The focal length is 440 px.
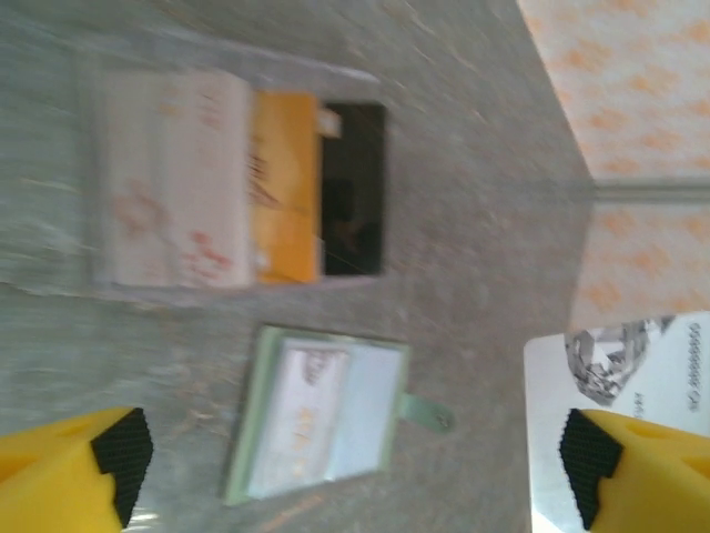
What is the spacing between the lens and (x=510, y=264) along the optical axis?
52.5cm

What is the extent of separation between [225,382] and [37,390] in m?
0.090

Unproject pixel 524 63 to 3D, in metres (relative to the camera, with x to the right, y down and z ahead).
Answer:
(0.199, -0.232, 0.493)

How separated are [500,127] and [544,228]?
0.643 feet

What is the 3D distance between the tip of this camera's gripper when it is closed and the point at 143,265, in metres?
0.135

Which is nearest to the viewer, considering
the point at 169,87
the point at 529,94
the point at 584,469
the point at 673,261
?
the point at 584,469

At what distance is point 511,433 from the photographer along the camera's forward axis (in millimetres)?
592

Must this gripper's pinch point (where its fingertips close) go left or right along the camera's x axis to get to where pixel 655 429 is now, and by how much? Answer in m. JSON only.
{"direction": "right", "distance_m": 0.055}

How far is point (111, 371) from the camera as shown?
19.7cm

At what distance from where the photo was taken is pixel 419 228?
37.0 centimetres

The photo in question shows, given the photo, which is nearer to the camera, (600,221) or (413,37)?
(413,37)

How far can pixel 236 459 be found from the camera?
255 millimetres

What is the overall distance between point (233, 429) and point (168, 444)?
0.039m

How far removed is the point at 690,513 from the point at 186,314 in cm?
20.8

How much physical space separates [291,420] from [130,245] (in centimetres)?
14.4

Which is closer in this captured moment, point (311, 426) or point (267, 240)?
point (267, 240)

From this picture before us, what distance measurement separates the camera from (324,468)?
0.982ft

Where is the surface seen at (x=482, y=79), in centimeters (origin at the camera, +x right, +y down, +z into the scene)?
(12.9, -18.4, 42.4)

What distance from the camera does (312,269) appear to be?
0.205 meters

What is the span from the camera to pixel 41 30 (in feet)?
0.541

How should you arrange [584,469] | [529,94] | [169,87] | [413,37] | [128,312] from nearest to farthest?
[584,469] < [169,87] < [128,312] < [413,37] < [529,94]

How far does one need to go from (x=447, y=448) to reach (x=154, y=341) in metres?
0.347

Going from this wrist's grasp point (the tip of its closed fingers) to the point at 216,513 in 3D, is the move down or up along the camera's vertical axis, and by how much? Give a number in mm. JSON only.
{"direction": "down", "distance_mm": 106}

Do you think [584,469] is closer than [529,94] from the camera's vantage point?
Yes

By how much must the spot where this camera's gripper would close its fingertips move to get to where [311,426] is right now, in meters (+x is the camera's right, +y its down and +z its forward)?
(-0.026, 0.069, 0.189)

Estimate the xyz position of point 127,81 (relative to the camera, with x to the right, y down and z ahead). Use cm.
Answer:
(-8.9, -7.4, 17.3)

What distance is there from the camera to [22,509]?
0.197 feet
